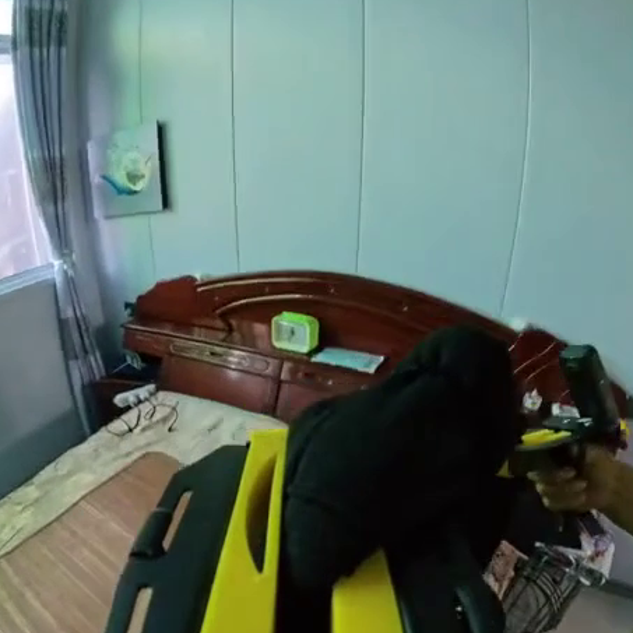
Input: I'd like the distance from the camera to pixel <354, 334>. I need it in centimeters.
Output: Around 156 centimeters
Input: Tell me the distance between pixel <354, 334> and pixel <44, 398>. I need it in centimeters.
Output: Around 177 centimeters
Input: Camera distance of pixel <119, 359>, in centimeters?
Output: Around 221 centimeters
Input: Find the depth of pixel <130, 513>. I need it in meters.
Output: Around 1.08 meters
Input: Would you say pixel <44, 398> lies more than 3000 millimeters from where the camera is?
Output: No
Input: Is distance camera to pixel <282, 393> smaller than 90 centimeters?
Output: No
